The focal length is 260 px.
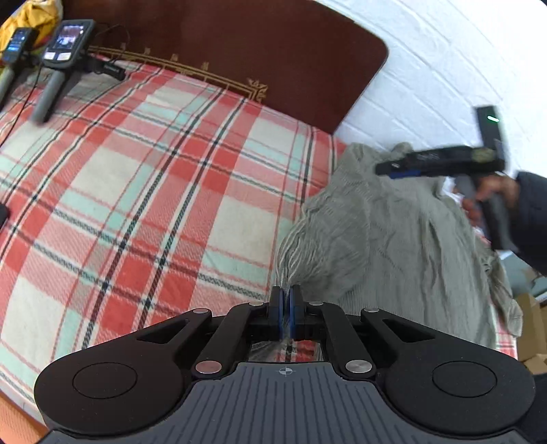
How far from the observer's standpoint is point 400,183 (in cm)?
48.5

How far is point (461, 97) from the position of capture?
0.397 m

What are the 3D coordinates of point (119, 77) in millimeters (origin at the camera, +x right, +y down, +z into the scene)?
(-286, -275, 326)

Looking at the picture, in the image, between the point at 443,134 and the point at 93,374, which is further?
the point at 443,134

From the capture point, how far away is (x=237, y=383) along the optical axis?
0.053 m

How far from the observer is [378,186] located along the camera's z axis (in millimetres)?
442

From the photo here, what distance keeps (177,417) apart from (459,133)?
664 mm

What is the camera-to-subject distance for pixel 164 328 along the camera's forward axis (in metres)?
0.077

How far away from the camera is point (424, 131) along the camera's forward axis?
0.495 meters

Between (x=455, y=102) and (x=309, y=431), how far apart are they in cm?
63.1

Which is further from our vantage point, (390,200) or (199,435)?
(390,200)

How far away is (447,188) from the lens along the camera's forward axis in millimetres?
555

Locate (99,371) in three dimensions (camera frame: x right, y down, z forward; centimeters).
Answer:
(-4.9, 3.8, 4.8)

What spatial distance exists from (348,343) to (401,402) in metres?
0.028

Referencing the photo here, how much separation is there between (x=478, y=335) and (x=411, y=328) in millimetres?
495

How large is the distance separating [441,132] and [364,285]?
1.417 feet

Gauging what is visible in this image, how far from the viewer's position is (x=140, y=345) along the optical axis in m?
0.063

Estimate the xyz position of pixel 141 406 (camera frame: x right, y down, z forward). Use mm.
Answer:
(-31, 40, 41)

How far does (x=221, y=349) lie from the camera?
2.62 inches

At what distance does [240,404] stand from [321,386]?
19 mm

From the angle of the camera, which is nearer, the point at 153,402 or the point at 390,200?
the point at 153,402
